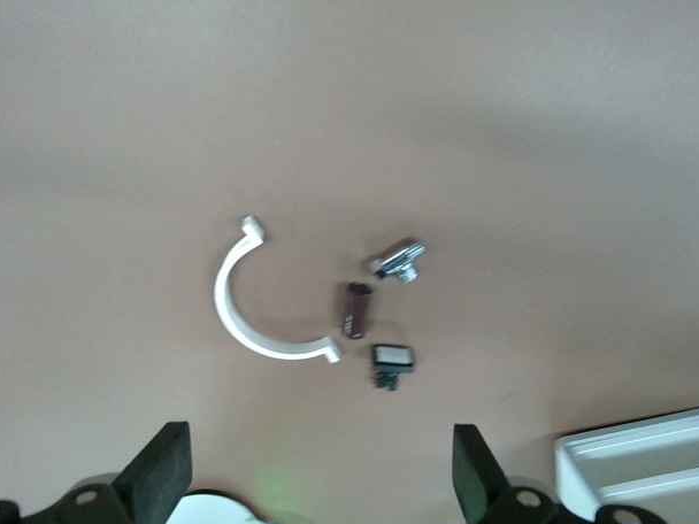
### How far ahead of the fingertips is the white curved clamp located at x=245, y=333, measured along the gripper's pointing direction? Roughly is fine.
Around 0.36 m to go.

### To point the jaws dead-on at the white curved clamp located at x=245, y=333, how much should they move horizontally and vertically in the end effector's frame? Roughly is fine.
It's 0.11 m to the left and 0.03 m down.

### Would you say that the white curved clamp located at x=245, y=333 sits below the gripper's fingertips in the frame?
No.

